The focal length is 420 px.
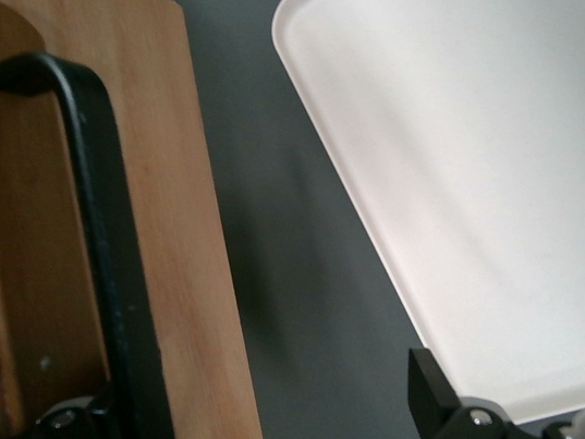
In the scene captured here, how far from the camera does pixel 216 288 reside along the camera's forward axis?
0.200m

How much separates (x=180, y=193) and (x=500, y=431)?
0.150m

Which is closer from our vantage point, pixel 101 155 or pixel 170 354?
pixel 101 155

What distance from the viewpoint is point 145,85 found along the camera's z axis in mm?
183

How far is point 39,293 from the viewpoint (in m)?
0.121

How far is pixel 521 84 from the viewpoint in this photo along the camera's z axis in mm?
297

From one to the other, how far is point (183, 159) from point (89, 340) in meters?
0.094

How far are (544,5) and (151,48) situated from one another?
27.1 cm

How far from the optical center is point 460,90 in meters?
0.314

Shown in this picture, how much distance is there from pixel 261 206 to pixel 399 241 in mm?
129

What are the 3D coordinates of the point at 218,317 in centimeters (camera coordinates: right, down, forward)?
(-3.4, 4.6, 19.7)

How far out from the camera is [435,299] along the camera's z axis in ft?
1.103

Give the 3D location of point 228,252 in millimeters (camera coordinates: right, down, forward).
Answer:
(-62, 32, 412)

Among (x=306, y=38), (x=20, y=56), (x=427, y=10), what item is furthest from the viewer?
(x=306, y=38)

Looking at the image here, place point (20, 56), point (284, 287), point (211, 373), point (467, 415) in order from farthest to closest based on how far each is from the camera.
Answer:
point (284, 287) → point (211, 373) → point (20, 56) → point (467, 415)

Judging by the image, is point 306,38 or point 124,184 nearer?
point 124,184

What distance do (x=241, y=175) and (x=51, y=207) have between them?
0.891ft

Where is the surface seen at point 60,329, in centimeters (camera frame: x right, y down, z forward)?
(-6.8, 3.2, 12.5)

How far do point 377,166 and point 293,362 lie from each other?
197mm

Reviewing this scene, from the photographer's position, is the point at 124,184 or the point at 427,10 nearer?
the point at 124,184

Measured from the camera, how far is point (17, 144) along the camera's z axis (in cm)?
12.4

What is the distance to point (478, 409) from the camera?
0.098m

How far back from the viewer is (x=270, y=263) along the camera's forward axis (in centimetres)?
39.4
